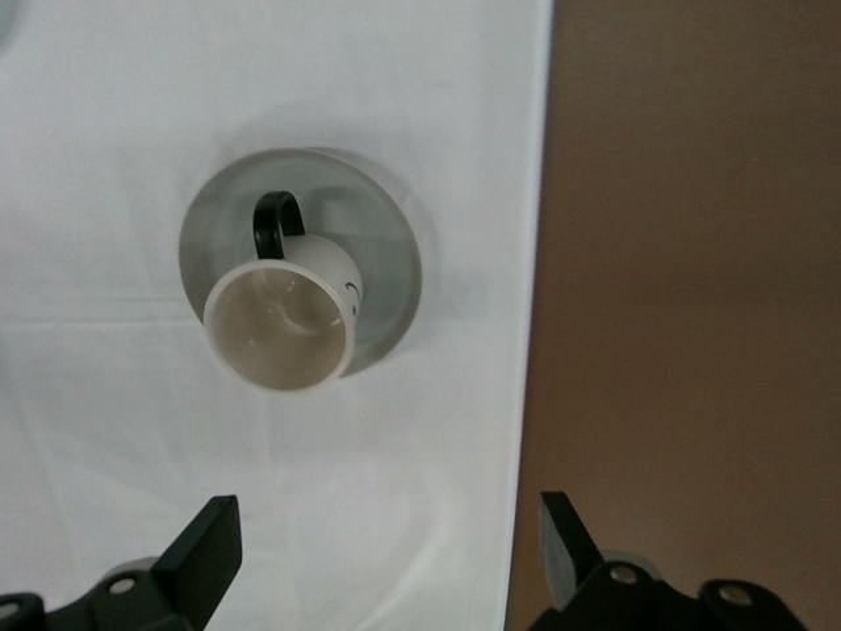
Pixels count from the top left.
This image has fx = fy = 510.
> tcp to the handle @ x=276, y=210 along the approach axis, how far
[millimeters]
~163 mm
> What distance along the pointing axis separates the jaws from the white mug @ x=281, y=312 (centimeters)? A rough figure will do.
~23 cm
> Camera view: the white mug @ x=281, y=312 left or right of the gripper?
Left
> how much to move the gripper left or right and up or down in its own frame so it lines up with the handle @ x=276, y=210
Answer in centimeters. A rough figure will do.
8 cm to the left, then 11 cm up
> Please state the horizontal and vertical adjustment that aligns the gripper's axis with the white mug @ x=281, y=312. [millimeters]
95 mm to the left, then 38 mm up
